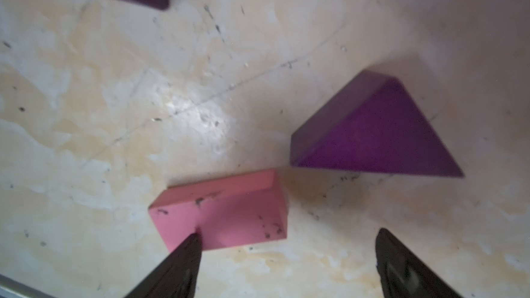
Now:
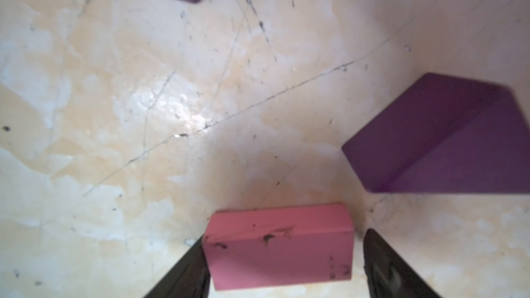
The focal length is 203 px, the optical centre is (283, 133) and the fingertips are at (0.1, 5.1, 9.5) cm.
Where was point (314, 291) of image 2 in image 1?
[277, 271]
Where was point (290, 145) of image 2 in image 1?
[247, 132]
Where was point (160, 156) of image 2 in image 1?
[140, 137]
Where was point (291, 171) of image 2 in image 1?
[249, 155]
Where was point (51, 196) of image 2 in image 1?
[55, 167]
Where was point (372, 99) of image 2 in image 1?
[316, 93]
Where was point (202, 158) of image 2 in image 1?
[174, 139]
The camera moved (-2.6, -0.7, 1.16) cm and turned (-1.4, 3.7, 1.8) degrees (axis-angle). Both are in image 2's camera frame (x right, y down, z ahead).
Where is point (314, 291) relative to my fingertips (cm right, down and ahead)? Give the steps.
In image 1: (277, 271)
Lens distortion: small
Corrected for the turn = (277, 271) rotated by (1.4, -3.7, -1.8) degrees = (268, 265)
Shift in x = 268 − 314 = -46 px
Pixels from centre = 268 − 283 = -15 px
Depth = (focal length × move right − pixels from centre × move ahead) ÷ shift = (203 × (-2.6) − (-15) × 1.16) ÷ (-46) = (-527.8 − (-17.4)) ÷ (-46) = -510.4 ÷ (-46) = 11.1 cm
Right of the camera ≈ 1.7 cm
Down from the camera ≈ 8.1 cm
Offset = (right, down, depth) − fingertips = (1.7, 8.1, 11.1) − (0.1, 5.1, 9.5) = (1.6, 3.0, 1.6) cm
Would the fingertips close on that exact spot? no
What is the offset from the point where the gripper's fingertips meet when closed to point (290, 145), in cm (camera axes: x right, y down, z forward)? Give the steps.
In image 1: (247, 132)
Lens distortion: small
Corrected for the turn = (247, 132) rotated by (1.4, -3.7, -1.8) degrees = (233, 128)
Shift in x = 233 − 290 = -57 px
Pixels from centre = 233 − 283 = -50 px
Depth = (focal length × move right − pixels from centre × move ahead) ÷ shift = (203 × (-2.6) − (-50) × 1.16) ÷ (-57) = (-527.8 − (-58)) ÷ (-57) = -469.8 ÷ (-57) = 8.2 cm
Right of the camera = (x − centre x) × depth ÷ focal length = (290 − 283) × 8.2 ÷ 203 = 0.3 cm
Down from the camera = (y − centre y) × depth ÷ focal length = (145 − 133) × 8.2 ÷ 203 = 0.5 cm
Offset = (right, down, depth) − fingertips = (0.3, 0.5, 8.2) − (0.1, 5.1, 9.5) = (0.2, -4.6, -1.3) cm
Would the fingertips close on that exact spot? no
